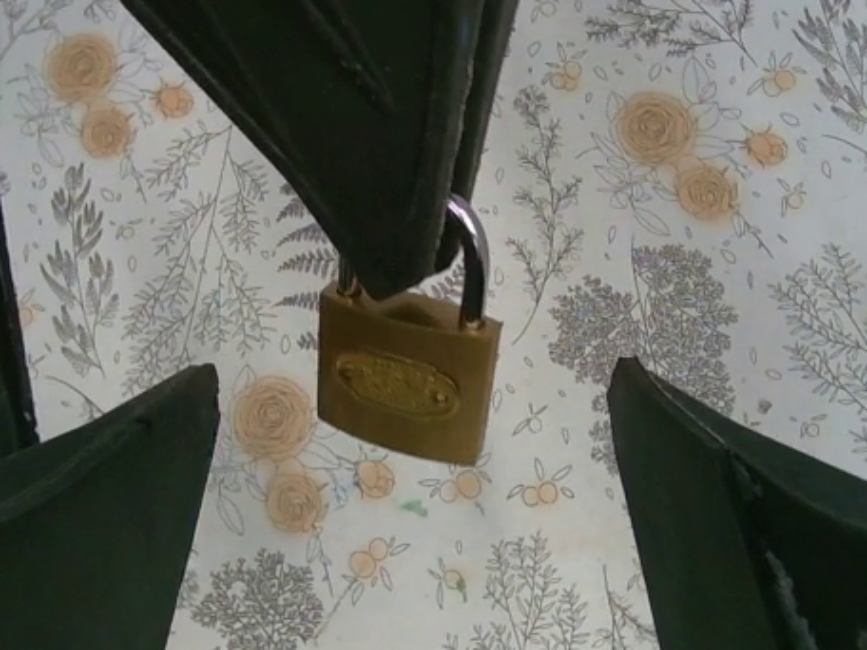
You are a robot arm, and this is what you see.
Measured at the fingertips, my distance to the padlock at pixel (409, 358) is 0.6 cm.
